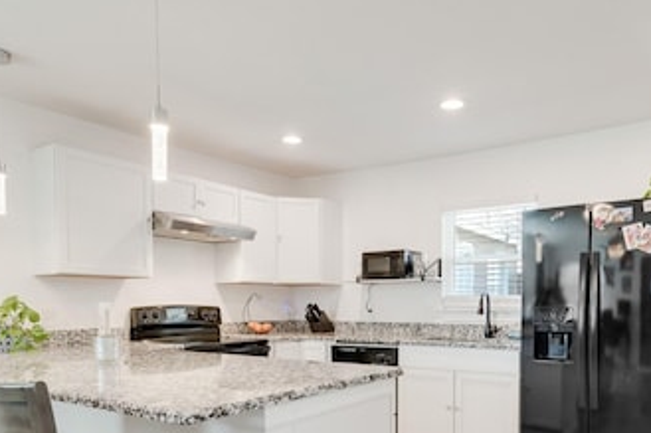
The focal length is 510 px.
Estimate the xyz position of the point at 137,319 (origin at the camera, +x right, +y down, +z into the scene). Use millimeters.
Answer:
(-1351, 782, 3876)

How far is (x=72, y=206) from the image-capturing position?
341 centimetres

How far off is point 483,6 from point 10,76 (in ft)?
8.35

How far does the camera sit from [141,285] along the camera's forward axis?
400 cm

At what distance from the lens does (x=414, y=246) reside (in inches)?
175

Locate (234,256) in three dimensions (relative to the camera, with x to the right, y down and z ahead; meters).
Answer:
(-0.75, 0.37, 4.49)

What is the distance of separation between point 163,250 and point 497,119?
8.90 ft

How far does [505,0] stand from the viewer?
215 centimetres

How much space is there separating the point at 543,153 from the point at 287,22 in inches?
92.3

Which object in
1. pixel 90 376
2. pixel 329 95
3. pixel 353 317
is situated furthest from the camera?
pixel 353 317

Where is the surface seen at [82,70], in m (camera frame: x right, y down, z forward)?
(-1.26, -0.74, 3.02)

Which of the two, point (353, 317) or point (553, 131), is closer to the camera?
point (553, 131)

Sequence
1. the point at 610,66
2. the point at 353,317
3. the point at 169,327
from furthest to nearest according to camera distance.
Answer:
the point at 353,317
the point at 169,327
the point at 610,66

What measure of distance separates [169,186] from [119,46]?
4.65 feet

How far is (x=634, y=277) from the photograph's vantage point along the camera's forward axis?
103 inches

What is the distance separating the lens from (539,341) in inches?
116

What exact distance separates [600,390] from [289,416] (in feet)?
6.69

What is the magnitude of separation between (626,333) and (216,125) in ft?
9.75

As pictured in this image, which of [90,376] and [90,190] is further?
[90,190]

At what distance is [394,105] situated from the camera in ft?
11.0

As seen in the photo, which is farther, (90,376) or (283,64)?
(283,64)

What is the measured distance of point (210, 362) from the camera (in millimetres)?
2271

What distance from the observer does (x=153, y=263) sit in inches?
161
